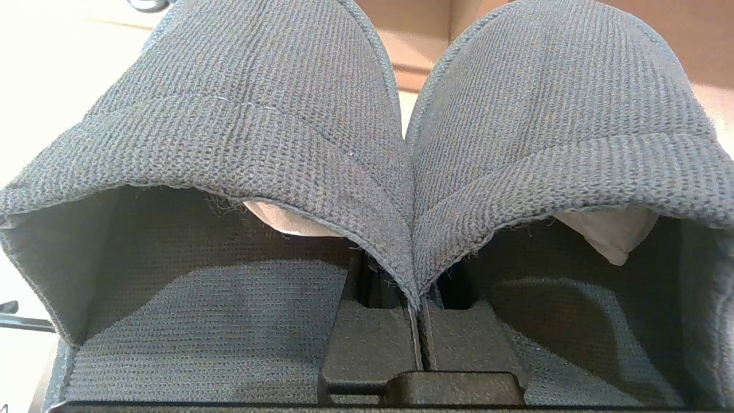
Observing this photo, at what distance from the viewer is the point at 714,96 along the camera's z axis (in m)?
0.771

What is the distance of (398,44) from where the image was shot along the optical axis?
66.0 cm
